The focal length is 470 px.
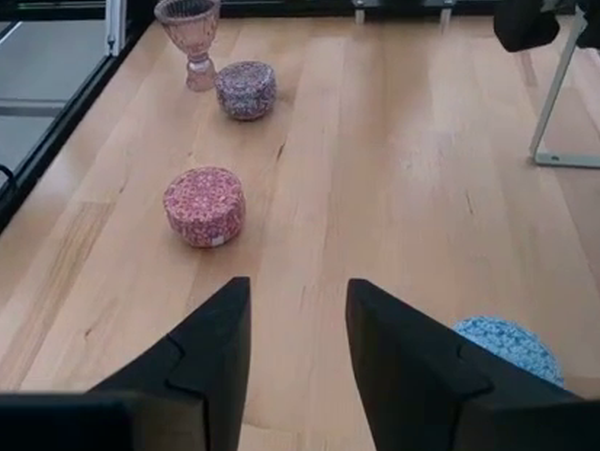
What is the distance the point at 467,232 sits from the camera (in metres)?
0.38

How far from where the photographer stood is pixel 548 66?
532mm

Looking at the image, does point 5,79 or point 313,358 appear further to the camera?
point 5,79

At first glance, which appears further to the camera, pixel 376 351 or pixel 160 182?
pixel 160 182

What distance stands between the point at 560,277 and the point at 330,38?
39.8 cm

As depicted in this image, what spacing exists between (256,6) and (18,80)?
192.5cm

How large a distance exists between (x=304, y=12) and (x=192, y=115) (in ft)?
0.83

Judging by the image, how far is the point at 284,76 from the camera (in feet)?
1.78

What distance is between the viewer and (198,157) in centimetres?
44.9

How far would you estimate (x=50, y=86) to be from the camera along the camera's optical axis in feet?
6.60

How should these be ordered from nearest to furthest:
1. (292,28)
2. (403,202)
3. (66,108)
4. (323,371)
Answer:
(323,371) < (403,202) < (66,108) < (292,28)

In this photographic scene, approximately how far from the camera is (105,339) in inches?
12.57

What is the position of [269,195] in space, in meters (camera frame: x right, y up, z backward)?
(-0.028, 0.026, -0.411)

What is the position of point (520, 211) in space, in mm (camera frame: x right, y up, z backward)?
(175, 11, -391)

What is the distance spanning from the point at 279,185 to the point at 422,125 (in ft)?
0.52

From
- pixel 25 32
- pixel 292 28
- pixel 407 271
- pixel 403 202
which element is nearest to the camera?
pixel 407 271

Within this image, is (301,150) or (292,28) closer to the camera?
(301,150)

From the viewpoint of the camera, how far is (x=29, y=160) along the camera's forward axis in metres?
0.45

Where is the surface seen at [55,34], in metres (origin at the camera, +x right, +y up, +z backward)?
(-1.295, 1.015, -2.364)

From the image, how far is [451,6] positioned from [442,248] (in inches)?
14.91

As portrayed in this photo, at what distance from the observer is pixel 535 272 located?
350mm

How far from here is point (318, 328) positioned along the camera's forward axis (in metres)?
0.32
